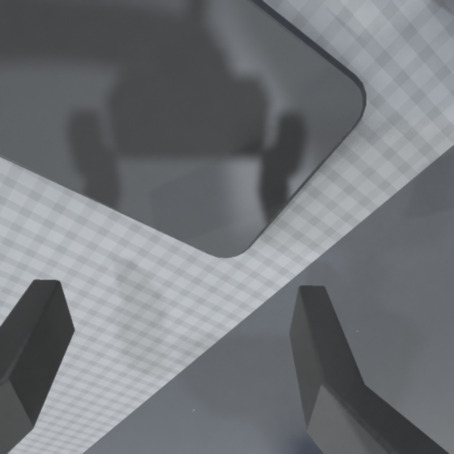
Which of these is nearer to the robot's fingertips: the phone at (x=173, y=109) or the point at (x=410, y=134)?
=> The phone at (x=173, y=109)
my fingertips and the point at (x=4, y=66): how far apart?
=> 7.8 centimetres
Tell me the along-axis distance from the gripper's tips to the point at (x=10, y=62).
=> 2.4 centimetres
